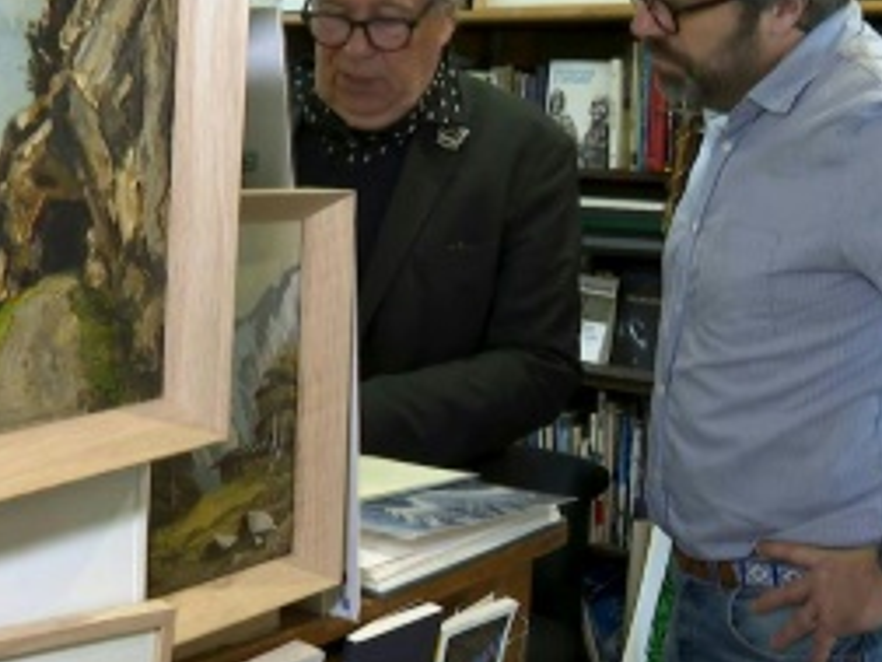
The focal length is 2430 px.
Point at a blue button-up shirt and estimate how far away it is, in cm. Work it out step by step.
Location: (862, 313)
Opposite edges: (855, 5), (855, 544)
Size in pixels = 544 - 5 = 539 px
Physical size ≈ 53.8 cm
Distance from the camera = focal length * physical size / size in pixels = 2430 * 53.8 / 539 = 242.5 cm
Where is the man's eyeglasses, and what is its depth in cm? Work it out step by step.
Location: (372, 29)
Opposite edges: (302, 22), (418, 26)
Size in pixels = sqrt((418 - 302)^2 + (26 - 22)^2) = 116 px
Physical size ≈ 14.1 cm
Distance from the camera = focal length * physical size / size in pixels = 2430 * 14.1 / 116 = 295.4 cm
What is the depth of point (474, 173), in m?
3.029
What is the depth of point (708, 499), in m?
2.534
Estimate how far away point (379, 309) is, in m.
3.003
